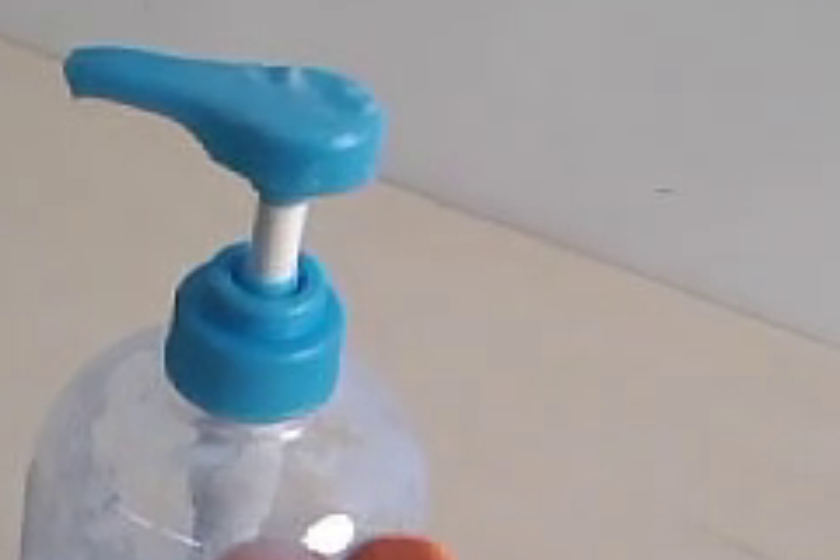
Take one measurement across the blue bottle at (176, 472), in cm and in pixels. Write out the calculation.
Real size ≈ 8.4 cm
Edges: (33, 459), (426, 497)
Apparent size = √((426 − 33)² + (497 − 459)²) = 395 px
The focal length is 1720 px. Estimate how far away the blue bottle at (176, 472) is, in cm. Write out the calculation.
Depth = focal length × real size / apparent size = 1720 × 8.4 / 395 = 36.6 cm
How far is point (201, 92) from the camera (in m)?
0.32
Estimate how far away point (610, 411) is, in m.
0.67
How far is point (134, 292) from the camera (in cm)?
68.8
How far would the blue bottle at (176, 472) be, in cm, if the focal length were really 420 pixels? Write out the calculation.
Depth = focal length × real size / apparent size = 420 × 8.4 / 395 = 8.9 cm
